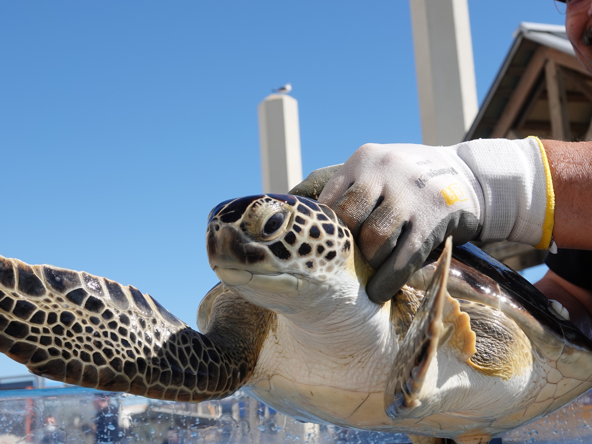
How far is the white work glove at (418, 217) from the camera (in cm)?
70.0
